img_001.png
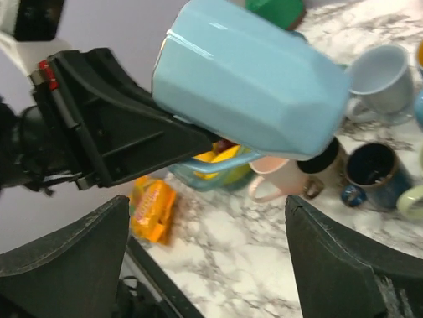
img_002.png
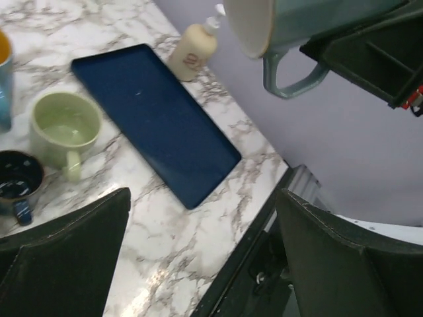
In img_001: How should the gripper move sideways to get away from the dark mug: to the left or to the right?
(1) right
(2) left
(2)
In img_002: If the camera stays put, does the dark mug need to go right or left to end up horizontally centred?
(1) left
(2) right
(2)
